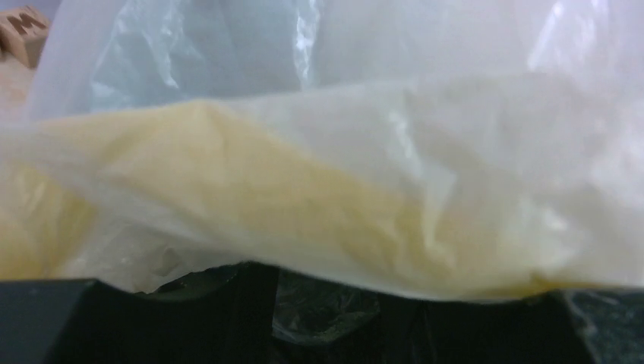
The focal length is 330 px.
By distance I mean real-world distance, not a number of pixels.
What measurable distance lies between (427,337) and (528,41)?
22.0cm

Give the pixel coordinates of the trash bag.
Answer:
(342,174)

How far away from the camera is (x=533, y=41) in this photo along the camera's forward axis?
21.1 cm

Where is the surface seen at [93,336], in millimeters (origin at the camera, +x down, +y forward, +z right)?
(17, 35, -25)

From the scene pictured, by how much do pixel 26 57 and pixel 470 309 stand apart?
345 millimetres

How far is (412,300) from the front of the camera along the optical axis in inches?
3.09

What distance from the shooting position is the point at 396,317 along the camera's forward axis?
95 millimetres

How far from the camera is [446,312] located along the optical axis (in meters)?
0.06

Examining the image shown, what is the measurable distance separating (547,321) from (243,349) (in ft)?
0.23

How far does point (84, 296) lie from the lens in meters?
0.03

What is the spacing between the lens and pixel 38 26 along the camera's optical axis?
0.828 feet

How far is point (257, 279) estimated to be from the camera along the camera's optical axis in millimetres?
95

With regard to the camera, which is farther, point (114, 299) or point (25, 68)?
point (25, 68)

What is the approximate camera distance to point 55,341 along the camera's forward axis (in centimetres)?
3.0

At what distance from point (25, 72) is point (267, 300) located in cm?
29.3

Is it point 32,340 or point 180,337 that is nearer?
point 32,340

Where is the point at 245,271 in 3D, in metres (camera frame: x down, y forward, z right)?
(0.024, 0.087, -0.022)

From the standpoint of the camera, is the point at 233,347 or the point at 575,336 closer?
the point at 575,336
